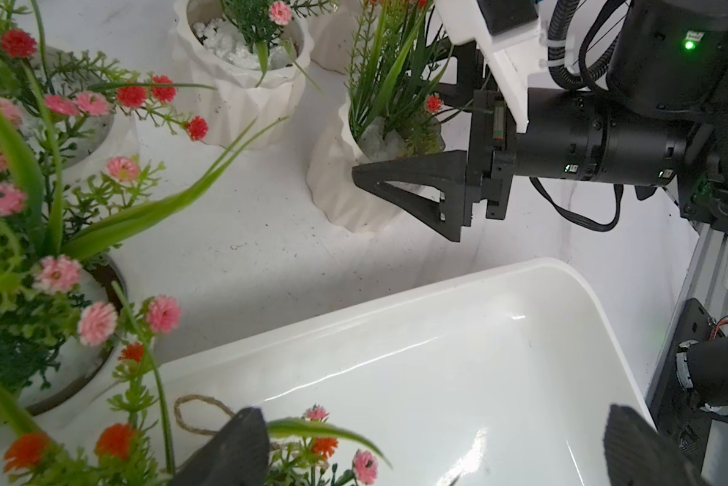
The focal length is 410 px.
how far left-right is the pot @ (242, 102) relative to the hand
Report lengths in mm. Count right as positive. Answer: -119
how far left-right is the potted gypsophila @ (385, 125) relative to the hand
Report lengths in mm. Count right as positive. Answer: -29
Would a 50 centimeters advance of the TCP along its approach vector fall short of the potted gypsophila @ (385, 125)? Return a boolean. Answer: false
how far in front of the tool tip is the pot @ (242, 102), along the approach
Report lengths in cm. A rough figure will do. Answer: 20
